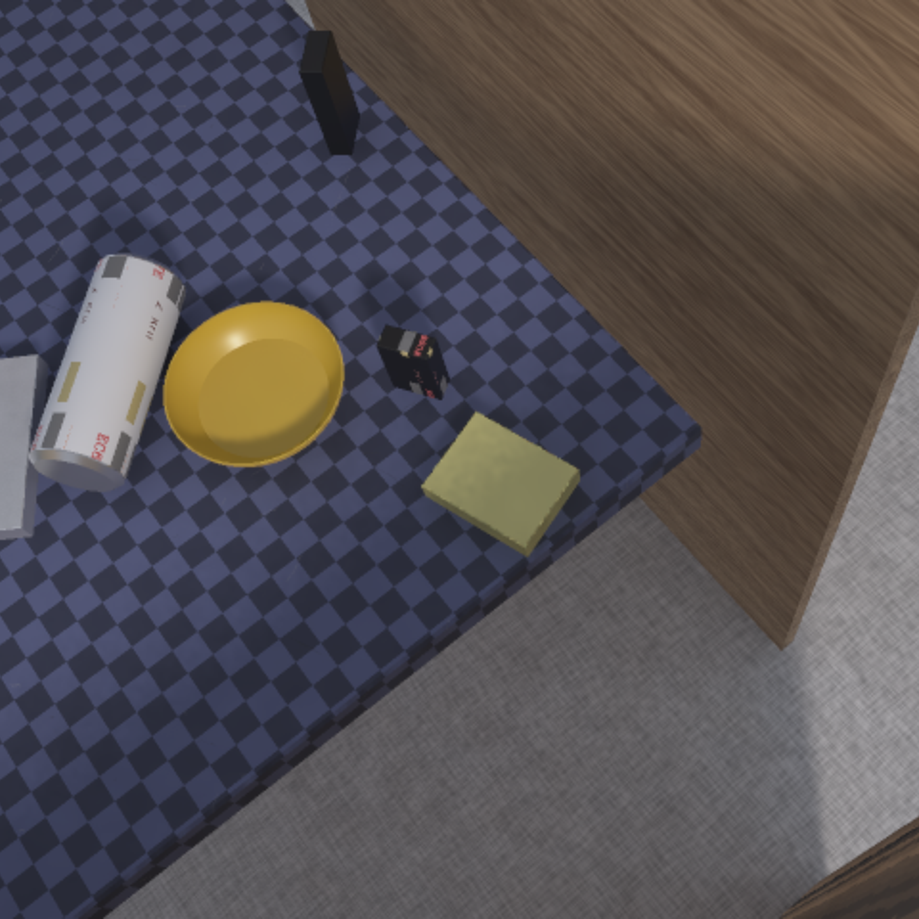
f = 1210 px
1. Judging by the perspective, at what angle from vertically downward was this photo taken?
About 25°
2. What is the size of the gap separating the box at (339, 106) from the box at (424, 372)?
About 162 millimetres
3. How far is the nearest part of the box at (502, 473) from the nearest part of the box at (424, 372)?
About 27 millimetres
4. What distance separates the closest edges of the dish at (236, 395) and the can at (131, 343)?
About 7 millimetres
